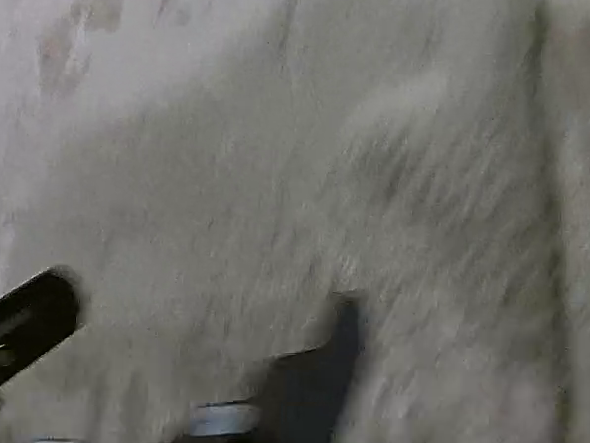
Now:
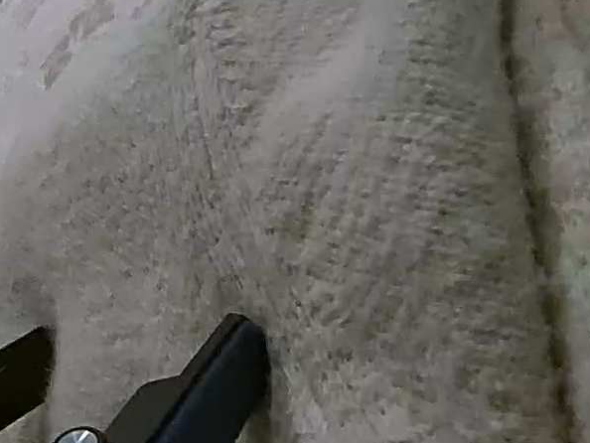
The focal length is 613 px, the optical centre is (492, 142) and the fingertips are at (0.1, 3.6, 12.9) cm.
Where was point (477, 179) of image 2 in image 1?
[519, 180]
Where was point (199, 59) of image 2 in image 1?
[292, 69]
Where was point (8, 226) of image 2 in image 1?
[75, 181]
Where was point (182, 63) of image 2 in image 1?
[276, 69]
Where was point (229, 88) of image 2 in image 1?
[319, 95]
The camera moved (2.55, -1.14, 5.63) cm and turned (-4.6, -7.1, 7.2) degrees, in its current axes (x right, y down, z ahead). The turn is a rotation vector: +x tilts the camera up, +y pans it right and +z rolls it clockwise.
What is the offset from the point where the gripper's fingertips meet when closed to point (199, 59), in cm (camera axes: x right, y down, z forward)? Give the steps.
Same point in image 1: (292, 69)
Lens distortion: too large to triangulate
Depth ≈ 13.0 cm
Right of the camera ≈ -6.8 cm
Down from the camera ≈ -1.9 cm
From the fingertips = (right, down, depth) - fingertips = (-6.8, -1.9, 13.0) - (0.1, 3.6, 12.9) = (-6.9, -5.5, 0.1) cm
Would the fingertips close on that exact spot? no
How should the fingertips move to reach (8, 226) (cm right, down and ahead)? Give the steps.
Same point in image 1: (75, 181)
Lens distortion: too large to triangulate
Depth ≈ 14.6 cm
Right of the camera ≈ -15.2 cm
Down from the camera ≈ 2.7 cm
From the fingertips = (right, down, depth) - fingertips = (-15.2, 2.7, 14.6) - (0.1, 3.6, 12.9) = (-15.3, -0.9, 1.7) cm
Would the fingertips close on that exact spot? no
